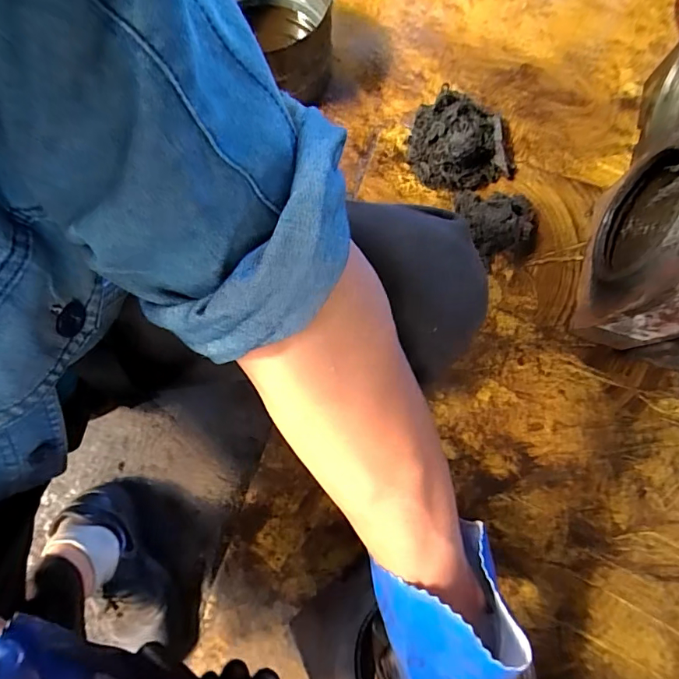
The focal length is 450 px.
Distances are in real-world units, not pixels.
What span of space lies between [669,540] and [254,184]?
2.846ft

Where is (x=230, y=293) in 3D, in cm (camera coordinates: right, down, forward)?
(-4.2, -1.8, 17.2)

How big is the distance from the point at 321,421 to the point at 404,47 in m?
0.965

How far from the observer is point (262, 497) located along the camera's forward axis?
707mm

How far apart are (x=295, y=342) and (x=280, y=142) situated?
0.088 m

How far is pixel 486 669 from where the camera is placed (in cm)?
26.1

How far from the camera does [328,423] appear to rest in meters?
0.233

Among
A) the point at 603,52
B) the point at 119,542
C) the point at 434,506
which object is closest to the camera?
the point at 434,506

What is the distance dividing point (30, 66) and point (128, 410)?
0.669 m

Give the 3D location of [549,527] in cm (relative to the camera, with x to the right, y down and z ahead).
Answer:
(33.4, 29.9, 71.2)

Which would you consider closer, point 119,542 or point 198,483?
point 119,542

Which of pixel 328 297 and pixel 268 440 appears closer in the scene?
pixel 328 297

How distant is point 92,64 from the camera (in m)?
0.139

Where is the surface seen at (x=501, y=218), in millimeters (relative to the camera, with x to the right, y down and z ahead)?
(275, -205, 758)

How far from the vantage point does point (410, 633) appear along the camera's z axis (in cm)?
28.4

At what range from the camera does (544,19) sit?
3.190ft

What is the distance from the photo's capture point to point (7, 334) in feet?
0.649

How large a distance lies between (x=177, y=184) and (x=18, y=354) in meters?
0.121

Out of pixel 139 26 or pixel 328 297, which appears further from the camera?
pixel 328 297

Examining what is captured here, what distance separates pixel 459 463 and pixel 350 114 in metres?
0.680

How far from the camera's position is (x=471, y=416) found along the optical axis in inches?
29.47

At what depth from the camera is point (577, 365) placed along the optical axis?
78.1 cm

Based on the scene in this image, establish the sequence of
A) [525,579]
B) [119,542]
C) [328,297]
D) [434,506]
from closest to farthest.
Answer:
[328,297], [434,506], [119,542], [525,579]
